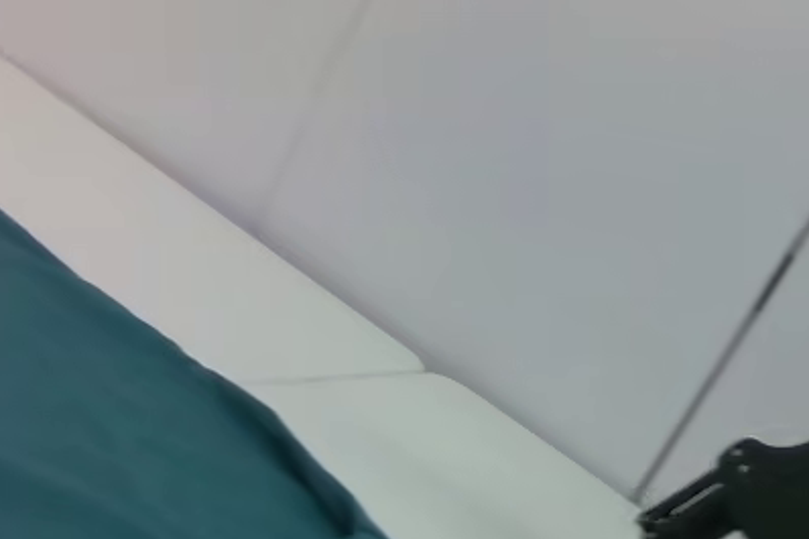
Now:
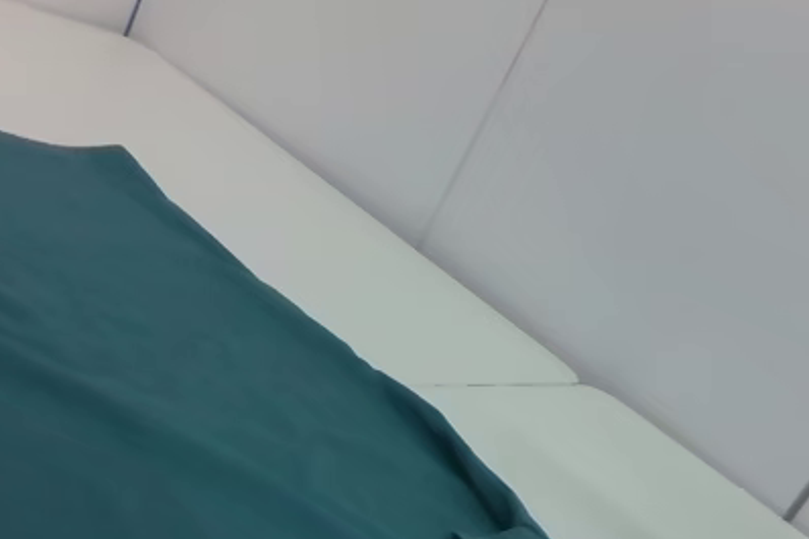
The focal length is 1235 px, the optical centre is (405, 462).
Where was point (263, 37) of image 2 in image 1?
[78, 14]
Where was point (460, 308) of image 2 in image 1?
[298, 297]
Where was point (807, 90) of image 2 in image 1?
[635, 70]
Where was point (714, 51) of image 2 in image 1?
[542, 31]
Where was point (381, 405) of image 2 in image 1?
[213, 408]
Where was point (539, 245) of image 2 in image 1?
[377, 229]
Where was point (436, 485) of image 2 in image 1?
[273, 491]
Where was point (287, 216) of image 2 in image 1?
[110, 205]
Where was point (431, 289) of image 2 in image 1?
[268, 278]
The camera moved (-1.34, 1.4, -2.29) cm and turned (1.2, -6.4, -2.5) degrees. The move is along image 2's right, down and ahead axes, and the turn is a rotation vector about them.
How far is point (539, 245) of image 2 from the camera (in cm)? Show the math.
Match in image 1: (377, 229)
Lens distortion: small
Corrected for the turn = (377, 229) rotated by (-1.2, 6.4, 2.5) degrees = (525, 257)
Disparity in x = 525 - 539 = -14 px
Pixels from centre = 525 - 405 = 120 px
Depth = (focal length · move right - pixels from centre · move ahead) / disparity = (1235 · (-1.34) - 120 · (-2.29)) / (-14) = (-1654.9 - (-274.8)) / (-14) = -1380.1 / (-14) = 98.6 cm
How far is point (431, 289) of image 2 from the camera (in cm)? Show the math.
Match in image 1: (268, 278)
Lens distortion: small
Corrected for the turn = (268, 278) rotated by (-1.2, 6.4, 2.5) degrees = (414, 303)
Disparity in x = 414 - 431 = -17 px
Pixels from centre = 414 - 405 = 9 px
Depth = (focal length · move right - pixels from centre · move ahead) / disparity = (1235 · (-1.34) - 9 · (-2.29)) / (-17) = (-1654.9 - (-20.61)) / (-17) = -1634.29 / (-17) = 96.1 cm
